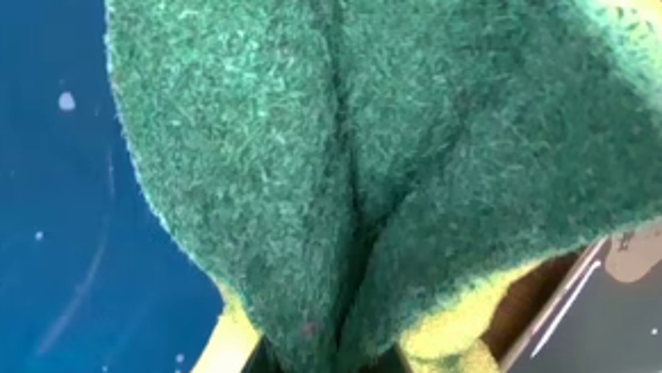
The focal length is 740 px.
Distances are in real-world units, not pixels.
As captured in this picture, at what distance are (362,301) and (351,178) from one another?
1.5 centimetres

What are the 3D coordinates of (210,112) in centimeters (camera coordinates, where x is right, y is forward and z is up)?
(-1.5, 9.0, 0.9)

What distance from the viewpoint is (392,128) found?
3.49 inches

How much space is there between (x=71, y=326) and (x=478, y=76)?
15.7 cm

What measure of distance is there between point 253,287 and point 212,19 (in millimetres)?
32

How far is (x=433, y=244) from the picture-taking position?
87 mm

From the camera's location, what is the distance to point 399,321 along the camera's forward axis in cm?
8.6

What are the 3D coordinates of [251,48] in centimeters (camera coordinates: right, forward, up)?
(-1.0, 8.8, 1.7)

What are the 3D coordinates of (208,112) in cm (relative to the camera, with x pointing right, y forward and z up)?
(-1.5, 9.0, 0.9)

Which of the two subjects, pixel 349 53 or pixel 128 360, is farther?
pixel 128 360

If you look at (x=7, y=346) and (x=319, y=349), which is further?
(x=7, y=346)

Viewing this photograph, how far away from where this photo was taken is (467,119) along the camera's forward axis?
0.283 feet

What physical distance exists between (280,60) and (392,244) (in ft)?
0.084

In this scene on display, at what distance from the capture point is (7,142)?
0.191 metres

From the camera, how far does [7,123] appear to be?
0.624 feet

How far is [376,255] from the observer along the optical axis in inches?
3.56

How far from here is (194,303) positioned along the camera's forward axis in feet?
0.684

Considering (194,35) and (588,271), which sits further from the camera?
(588,271)

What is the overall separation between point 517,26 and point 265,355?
0.153 feet

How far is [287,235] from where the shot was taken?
88mm
